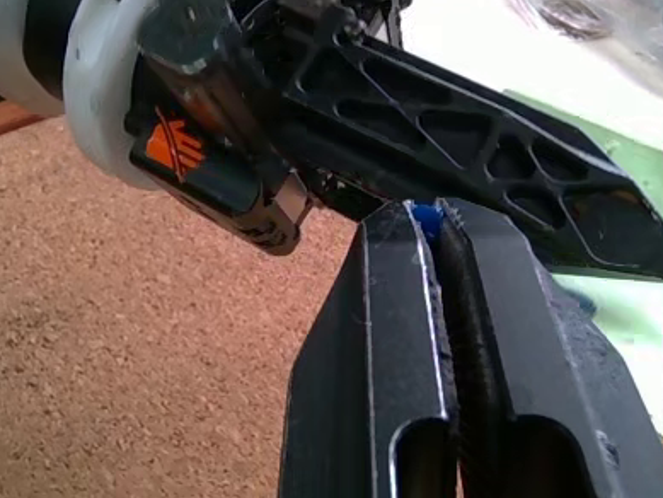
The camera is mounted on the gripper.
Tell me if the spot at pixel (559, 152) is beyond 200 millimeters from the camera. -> No
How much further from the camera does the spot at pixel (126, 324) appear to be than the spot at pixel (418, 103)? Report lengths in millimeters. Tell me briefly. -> The gap is 108 millimeters.
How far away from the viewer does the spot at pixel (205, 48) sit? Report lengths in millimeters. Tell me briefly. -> I'd estimate 109 millimeters.
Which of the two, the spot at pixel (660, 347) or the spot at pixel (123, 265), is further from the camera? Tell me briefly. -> The spot at pixel (123, 265).
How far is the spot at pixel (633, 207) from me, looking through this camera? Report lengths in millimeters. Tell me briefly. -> Roughly 114 millimeters from the viewpoint.
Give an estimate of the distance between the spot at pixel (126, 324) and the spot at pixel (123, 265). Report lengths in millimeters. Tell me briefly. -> approx 26 millimeters
